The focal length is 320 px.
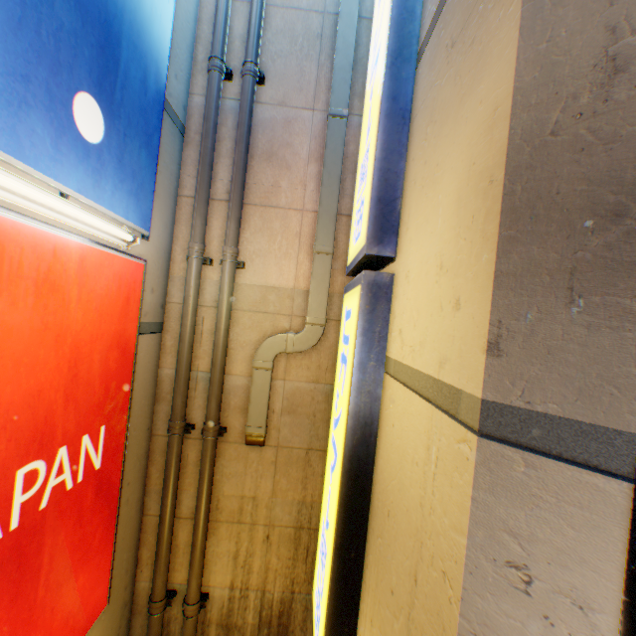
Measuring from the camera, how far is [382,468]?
2.85m

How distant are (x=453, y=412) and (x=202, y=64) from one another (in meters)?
6.03

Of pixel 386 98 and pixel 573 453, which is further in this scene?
pixel 386 98

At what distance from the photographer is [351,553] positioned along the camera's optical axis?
312 cm

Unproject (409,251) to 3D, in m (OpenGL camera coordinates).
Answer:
(0.78, 0.56, -2.71)

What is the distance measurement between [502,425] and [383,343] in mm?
1798

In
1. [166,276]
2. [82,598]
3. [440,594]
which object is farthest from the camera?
[166,276]

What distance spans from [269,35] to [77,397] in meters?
5.72

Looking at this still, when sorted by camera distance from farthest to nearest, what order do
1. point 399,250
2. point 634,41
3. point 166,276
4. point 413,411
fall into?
point 166,276, point 399,250, point 413,411, point 634,41

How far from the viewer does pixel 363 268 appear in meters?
3.98

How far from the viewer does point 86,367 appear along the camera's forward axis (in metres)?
3.13

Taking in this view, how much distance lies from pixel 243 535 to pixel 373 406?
3.48 meters

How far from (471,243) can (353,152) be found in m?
4.01

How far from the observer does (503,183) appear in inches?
56.3

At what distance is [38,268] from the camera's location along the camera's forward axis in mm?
2451

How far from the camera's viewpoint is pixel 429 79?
2.67m

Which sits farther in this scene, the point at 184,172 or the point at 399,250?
the point at 184,172

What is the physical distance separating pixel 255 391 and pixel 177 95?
4399 millimetres

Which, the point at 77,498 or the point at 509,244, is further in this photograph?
the point at 77,498

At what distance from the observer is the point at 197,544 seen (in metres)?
4.52

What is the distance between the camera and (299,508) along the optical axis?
4.94 m

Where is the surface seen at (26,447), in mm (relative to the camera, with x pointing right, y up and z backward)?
(-2309, -1027, -2518)

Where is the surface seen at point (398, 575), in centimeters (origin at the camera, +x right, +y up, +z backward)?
(55, -176, -217)
